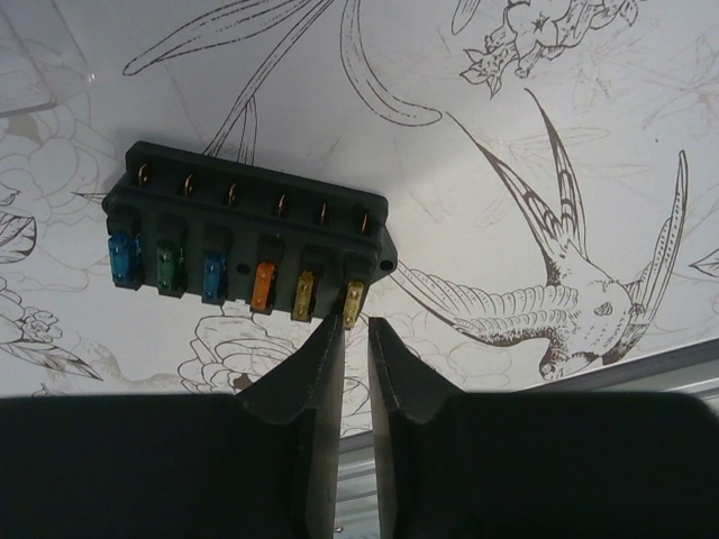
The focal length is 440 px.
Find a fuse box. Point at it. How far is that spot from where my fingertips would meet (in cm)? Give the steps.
Where the fingertips would meet: at (341, 324), depth ≈ 15.0 cm
Fuse box: at (247, 254), depth ≈ 15.2 cm
Forward = object depth - fingertip depth = 15.2 - 15.0 = 0.2 cm
Right of the fingertips ≈ -3.3 cm
Down from the fingertips ≈ -2.4 cm
Total distance = √(forward² + right² + down²) = √(0.2² + (-3.3)² + (-2.4)²) = 4.1 cm
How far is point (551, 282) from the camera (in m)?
0.19
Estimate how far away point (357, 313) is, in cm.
16.0
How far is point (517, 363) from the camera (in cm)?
22.7
